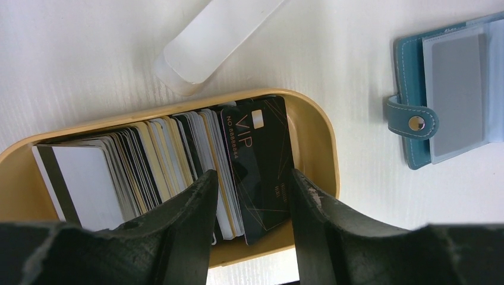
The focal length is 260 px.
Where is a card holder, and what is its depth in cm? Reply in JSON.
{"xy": [445, 110], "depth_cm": 19.3}
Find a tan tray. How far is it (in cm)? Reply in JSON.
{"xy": [25, 200], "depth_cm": 14.5}
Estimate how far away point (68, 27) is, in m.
0.15
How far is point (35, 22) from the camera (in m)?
0.15
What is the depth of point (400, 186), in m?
0.22
